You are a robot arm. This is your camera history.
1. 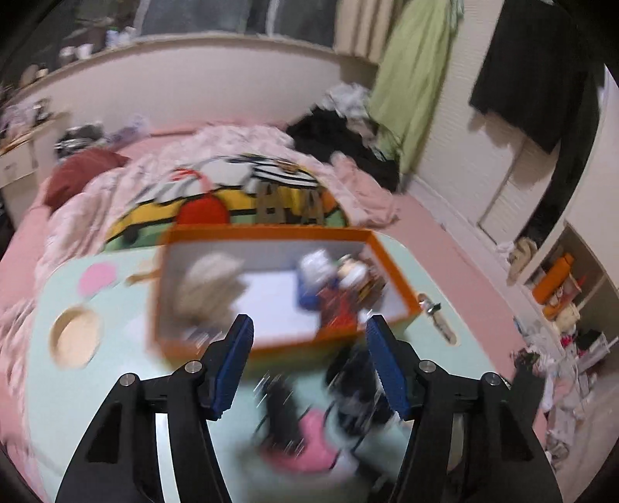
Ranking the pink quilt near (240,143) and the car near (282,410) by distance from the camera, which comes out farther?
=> pink quilt
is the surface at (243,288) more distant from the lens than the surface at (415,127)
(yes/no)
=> no
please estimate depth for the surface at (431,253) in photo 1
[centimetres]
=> 76.1
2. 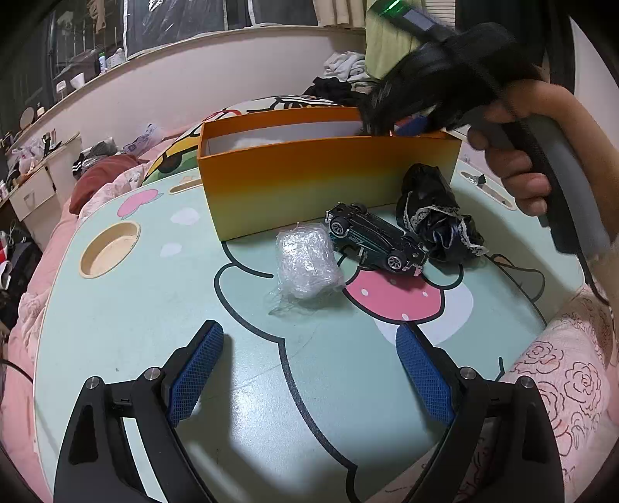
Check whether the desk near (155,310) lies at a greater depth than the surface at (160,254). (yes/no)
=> no
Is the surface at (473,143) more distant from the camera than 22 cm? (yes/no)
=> no
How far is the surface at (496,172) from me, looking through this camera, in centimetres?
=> 11.0
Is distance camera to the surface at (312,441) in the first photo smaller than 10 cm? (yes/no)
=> no
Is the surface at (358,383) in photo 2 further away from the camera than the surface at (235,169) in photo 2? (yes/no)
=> no
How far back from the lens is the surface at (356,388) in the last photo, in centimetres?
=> 9.8
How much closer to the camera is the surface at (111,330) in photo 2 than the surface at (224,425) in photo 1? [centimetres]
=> 4.3
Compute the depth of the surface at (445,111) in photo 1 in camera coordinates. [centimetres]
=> 80.6
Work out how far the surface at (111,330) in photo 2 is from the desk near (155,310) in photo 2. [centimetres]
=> 3.8
